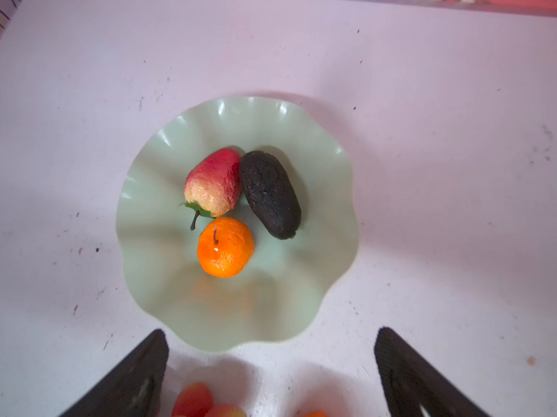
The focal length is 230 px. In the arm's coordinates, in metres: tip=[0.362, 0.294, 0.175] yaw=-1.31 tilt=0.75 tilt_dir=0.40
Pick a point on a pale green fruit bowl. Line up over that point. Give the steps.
Pale green fruit bowl: pixel (259, 306)
Spot straight below the gripper: (283, 307)
Gap right in the image ≈ -0.023 m
Gap up in the image ≈ 0.000 m
Image right, in the arm's axes = (cos(yaw), sin(yaw)) = (cos(-1.31), sin(-1.31)) = (0.258, -0.966)
Image up, in the arm's axes = (-sin(yaw), cos(yaw)) = (0.966, 0.258)
Move = gap right × image right + gap up × image up = -0.023 × (0.258, -0.966) + 0.000 × (0.966, 0.258) = (-0.006, 0.022) m
New position = tip + move = (0.362, 0.294) + (-0.006, 0.022) = (0.356, 0.316) m
Distance to move = √((-0.006)² + 0.022²) = 0.023 m
Lined up already (within 0.02 m)? 0.023 ≥ 0.02, so no
